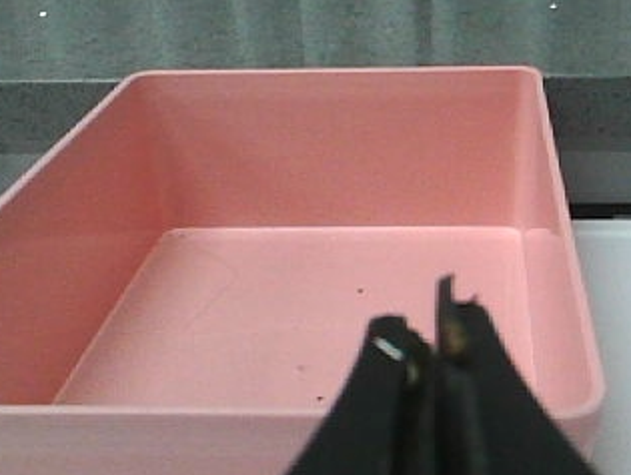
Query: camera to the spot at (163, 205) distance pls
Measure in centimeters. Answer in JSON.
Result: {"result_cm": 61.1}
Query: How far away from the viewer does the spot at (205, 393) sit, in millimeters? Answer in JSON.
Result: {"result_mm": 472}
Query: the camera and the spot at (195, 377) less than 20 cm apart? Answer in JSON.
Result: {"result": false}
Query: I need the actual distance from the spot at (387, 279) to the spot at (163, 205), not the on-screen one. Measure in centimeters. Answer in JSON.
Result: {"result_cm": 15.2}
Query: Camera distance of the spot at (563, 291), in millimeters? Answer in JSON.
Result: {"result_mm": 358}
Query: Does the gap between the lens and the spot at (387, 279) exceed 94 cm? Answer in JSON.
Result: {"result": false}
